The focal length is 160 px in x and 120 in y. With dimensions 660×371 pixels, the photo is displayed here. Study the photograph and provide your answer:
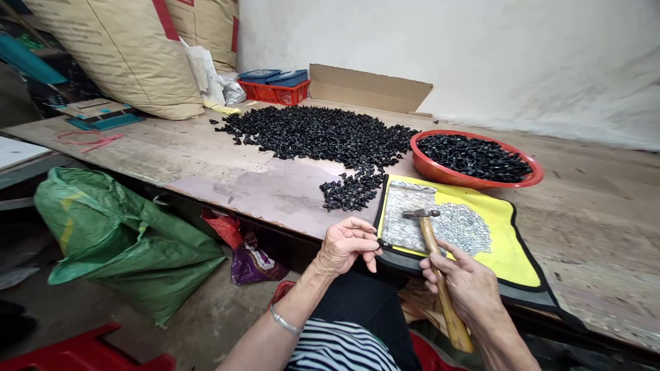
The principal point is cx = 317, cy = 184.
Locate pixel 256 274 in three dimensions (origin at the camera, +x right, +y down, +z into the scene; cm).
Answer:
(-28.2, 55.0, 74.6)

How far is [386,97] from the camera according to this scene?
833mm

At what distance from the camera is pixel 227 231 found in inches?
20.30

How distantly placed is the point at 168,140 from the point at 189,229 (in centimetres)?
52.3

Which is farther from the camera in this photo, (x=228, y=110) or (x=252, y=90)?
(x=252, y=90)

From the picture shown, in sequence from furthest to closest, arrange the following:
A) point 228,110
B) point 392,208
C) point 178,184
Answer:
point 228,110, point 178,184, point 392,208

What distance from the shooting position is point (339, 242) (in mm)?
236

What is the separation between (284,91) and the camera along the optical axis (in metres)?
0.793

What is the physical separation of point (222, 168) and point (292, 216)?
0.958 feet

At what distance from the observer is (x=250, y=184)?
43.2 centimetres

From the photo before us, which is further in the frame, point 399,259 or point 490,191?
point 490,191

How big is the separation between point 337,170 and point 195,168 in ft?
1.354

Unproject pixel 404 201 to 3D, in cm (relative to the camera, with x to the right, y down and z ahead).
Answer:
(20.6, 5.5, 38.7)

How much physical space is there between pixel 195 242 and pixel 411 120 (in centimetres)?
130.0

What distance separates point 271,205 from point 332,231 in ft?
0.593

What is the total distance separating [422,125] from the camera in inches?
29.71

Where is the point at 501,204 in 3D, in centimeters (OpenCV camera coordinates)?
(43.6, 6.2, 38.6)

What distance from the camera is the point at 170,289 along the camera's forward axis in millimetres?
740

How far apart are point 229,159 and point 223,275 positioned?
2.780 feet

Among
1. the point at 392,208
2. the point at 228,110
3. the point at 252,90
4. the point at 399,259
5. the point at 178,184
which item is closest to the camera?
the point at 399,259

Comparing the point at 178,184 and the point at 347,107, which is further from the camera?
the point at 347,107

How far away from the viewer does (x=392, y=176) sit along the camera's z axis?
0.460m

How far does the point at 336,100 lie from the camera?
2.991 ft
